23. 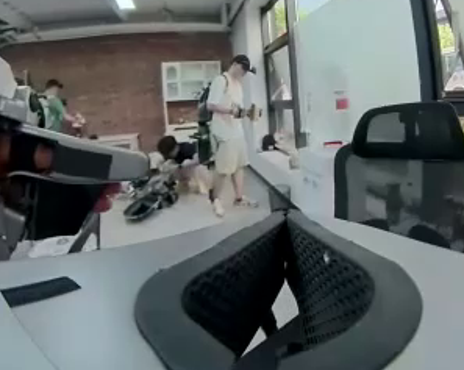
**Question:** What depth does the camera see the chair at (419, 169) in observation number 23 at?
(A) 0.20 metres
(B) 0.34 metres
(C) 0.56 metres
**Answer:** (C)

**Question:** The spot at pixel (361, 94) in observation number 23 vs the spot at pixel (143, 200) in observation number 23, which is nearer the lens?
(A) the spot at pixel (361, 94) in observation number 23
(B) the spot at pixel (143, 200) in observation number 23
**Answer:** (A)

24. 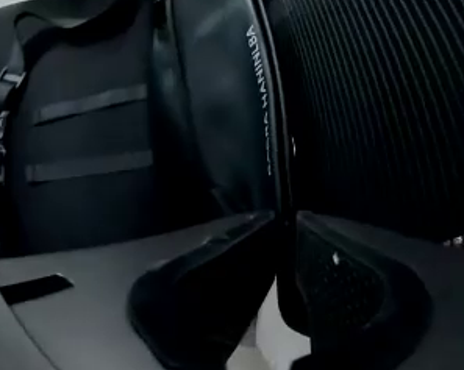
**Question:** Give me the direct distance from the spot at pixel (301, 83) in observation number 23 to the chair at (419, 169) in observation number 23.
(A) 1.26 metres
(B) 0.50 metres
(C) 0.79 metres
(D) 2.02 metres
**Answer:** (D)

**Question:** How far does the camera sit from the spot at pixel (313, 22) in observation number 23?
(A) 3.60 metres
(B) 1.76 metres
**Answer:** (B)

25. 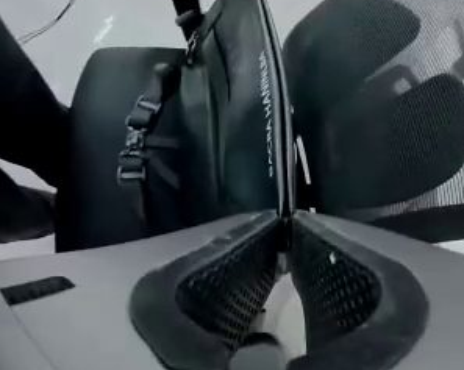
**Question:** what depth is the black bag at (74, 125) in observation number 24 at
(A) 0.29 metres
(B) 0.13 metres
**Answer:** (A)

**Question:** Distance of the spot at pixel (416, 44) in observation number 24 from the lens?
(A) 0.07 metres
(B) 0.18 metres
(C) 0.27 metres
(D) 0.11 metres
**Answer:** (A)

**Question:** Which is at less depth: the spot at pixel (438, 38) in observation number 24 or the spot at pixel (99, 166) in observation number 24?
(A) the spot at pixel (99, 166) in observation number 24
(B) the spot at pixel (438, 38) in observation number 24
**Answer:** (B)

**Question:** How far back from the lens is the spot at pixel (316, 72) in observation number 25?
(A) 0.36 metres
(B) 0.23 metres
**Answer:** (A)

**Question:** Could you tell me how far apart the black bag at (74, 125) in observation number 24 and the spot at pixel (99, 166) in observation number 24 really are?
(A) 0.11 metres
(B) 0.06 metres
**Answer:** (B)

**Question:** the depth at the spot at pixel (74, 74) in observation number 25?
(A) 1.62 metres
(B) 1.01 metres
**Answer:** (B)

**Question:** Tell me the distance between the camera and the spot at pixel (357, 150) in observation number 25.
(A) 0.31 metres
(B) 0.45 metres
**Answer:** (A)

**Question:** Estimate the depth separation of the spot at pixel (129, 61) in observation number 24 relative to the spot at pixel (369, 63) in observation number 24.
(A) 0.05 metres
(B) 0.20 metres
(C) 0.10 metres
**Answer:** (B)

